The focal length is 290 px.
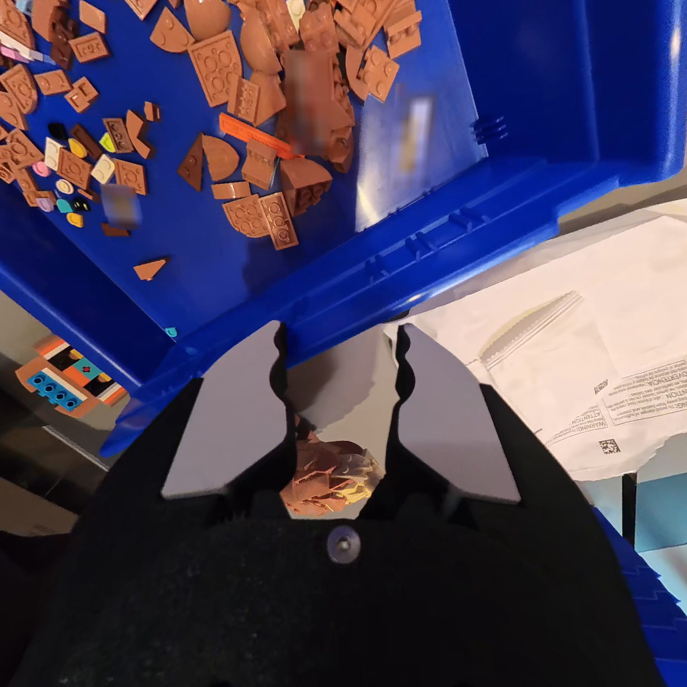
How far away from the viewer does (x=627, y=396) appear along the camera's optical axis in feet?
0.720

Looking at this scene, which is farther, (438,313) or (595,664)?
(438,313)

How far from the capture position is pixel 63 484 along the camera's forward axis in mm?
1647

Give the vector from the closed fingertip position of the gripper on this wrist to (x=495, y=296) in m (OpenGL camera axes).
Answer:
(0.097, 0.022, -0.038)

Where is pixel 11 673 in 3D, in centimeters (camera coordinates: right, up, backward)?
(-20.7, -20.5, -17.9)

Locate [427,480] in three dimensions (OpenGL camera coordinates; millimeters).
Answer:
(19, -32, -67)

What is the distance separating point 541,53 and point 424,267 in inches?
3.37

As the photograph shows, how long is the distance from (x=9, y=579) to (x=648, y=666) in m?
0.342

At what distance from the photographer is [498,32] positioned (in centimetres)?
12.0

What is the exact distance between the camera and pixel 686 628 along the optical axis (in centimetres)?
34.8

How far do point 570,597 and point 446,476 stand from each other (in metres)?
0.026

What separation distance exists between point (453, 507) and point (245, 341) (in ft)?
0.280

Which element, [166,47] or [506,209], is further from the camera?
[166,47]

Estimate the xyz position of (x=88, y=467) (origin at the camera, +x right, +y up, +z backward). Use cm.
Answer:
(-141.7, -69.0, -160.0)

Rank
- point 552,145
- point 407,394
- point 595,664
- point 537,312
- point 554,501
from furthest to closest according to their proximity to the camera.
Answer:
point 537,312, point 552,145, point 407,394, point 554,501, point 595,664

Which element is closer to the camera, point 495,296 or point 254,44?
point 254,44

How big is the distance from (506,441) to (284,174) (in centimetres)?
16.9

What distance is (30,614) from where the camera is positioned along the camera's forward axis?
0.197 meters

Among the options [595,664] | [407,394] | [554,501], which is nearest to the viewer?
[595,664]

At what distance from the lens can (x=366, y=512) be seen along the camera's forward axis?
0.226 meters

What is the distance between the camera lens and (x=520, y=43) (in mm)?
112

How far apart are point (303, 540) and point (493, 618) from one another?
3.1 centimetres

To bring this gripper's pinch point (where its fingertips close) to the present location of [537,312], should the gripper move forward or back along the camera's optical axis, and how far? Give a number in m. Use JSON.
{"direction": "forward", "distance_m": 0.045}

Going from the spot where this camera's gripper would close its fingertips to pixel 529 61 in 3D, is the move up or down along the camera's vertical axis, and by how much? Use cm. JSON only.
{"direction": "up", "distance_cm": 10.2}

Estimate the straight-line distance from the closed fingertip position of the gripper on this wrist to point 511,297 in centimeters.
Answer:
11.6

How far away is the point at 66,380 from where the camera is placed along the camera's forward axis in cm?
20.4

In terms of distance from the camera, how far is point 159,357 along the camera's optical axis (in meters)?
0.221
